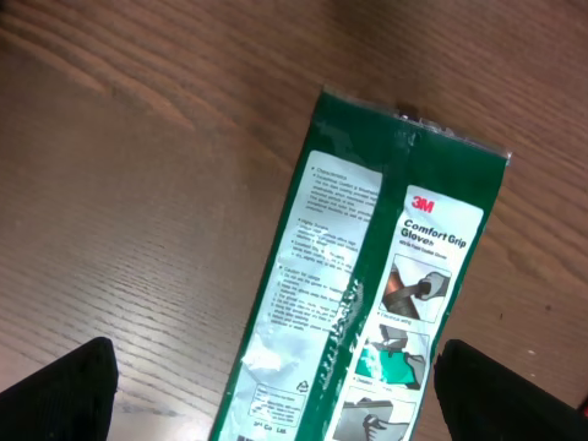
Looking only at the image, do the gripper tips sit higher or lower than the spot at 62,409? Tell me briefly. The gripper tips are higher in the image.
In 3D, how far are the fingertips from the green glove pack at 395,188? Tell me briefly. My estimate: 19.5 cm.
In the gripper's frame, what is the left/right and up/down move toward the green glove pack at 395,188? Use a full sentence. The gripper should go 8.1 cm to the right and 2.4 cm down.
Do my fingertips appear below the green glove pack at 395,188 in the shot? Yes.
